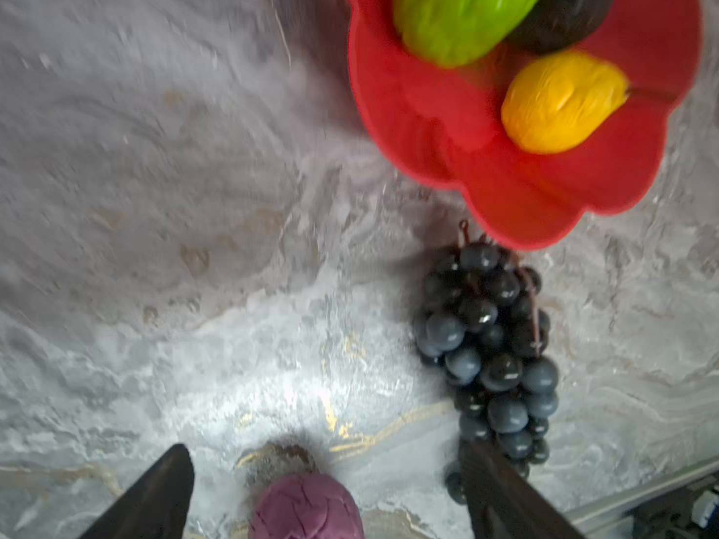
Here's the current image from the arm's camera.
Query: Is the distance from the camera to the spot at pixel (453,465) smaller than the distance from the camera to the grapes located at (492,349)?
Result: no
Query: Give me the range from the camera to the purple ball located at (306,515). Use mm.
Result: 158 millimeters
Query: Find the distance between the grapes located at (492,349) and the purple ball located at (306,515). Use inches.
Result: 4.7 inches
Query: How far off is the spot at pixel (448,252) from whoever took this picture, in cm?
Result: 19.7 centimeters
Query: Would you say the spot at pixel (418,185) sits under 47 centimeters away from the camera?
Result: yes
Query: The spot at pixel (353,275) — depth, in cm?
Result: 19.7 centimeters
